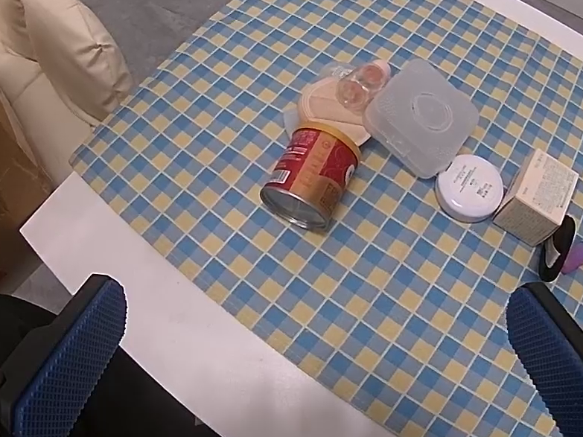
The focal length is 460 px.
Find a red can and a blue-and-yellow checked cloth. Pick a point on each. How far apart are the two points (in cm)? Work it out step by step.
Red can: at (313, 173), depth ≈ 32.1 cm
Blue-and-yellow checked cloth: at (387, 307), depth ≈ 32.2 cm
Difference in the image plane ≈ 11.4 cm
Depth difference = 32.2 − 32.1 = 0.1 cm
Straight-line distance = √(difference in the image plane² + depth difference²) = √(11.4² + 0.1²) = 11.4 cm
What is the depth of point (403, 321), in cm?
31.6
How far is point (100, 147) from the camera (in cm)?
39.3
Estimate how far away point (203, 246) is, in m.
0.347
